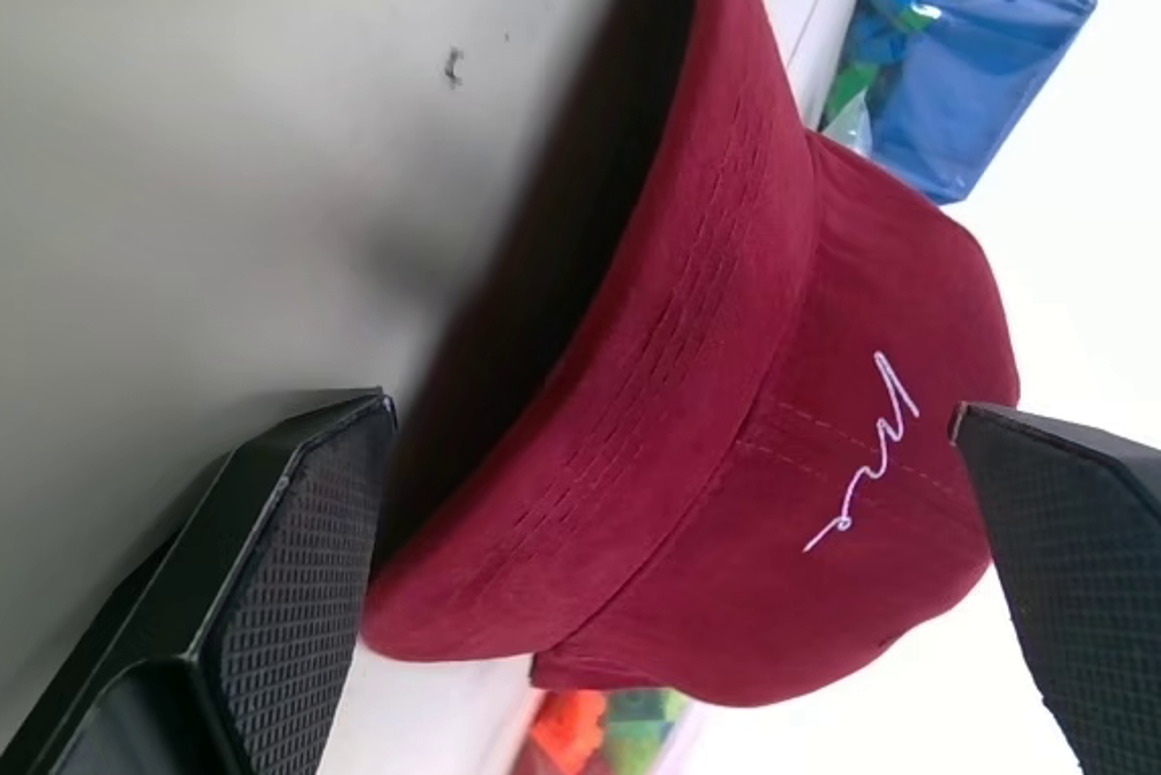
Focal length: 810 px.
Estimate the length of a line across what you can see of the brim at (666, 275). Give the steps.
Physical size: about 11.7 cm
Opposite edges: (489, 657), (774, 43)
Size in the image = sqrt((774 - 489)^2 + (657 - 43)^2) = 677 px
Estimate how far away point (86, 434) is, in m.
0.06
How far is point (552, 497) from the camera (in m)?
0.11
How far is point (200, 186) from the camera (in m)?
0.07
